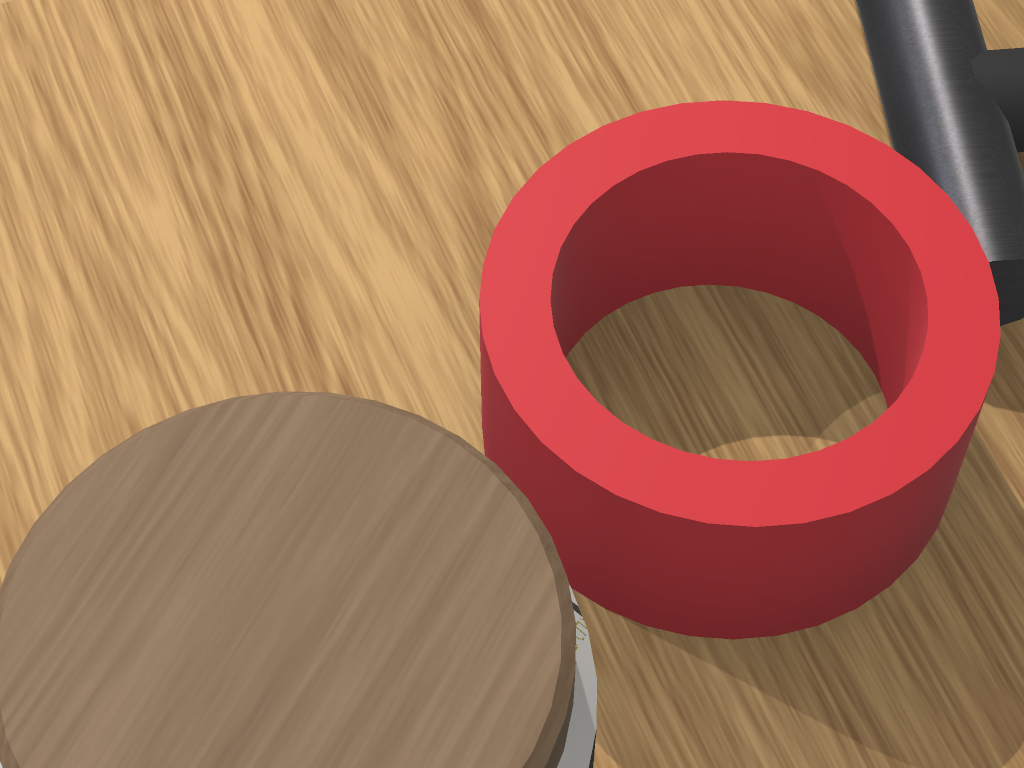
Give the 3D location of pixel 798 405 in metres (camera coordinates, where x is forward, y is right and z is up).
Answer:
(0.463, 0.064, -0.005)

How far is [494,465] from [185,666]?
0.052 metres

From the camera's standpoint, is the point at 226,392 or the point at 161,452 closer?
the point at 161,452

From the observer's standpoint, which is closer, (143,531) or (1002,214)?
(143,531)

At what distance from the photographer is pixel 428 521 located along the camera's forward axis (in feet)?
0.944

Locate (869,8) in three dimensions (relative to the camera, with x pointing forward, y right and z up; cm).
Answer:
(50.4, 8.7, 9.1)

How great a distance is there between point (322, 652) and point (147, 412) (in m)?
0.195

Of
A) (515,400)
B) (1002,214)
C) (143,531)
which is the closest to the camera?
(143,531)

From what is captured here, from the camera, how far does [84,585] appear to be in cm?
28.2

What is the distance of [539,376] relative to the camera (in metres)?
0.409

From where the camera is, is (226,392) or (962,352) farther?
(226,392)

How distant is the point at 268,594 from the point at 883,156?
0.208 metres

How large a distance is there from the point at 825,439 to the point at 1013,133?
89 mm

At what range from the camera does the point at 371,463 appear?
0.961 ft

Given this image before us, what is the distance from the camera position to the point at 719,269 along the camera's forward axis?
475 millimetres

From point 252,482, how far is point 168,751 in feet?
0.135

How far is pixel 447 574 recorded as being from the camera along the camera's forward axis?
283 mm

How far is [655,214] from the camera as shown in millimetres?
453

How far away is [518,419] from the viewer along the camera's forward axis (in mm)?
406

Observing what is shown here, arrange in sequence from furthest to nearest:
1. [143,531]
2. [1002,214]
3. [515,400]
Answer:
[1002,214] → [515,400] → [143,531]

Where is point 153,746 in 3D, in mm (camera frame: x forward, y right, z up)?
(270, -46, -47)

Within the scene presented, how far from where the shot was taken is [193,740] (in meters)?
0.270

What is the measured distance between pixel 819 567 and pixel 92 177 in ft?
0.663
